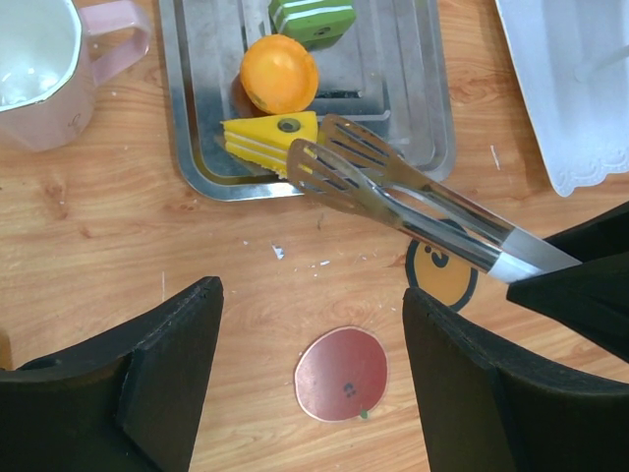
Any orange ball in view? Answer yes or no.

Yes

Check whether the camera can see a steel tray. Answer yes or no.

Yes

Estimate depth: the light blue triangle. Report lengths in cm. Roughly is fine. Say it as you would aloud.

Light blue triangle not visible

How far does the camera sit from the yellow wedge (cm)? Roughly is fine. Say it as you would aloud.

Thirty-one centimetres

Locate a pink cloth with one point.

No pink cloth visible

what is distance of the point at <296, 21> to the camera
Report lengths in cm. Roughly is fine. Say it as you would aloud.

Thirty-four centimetres

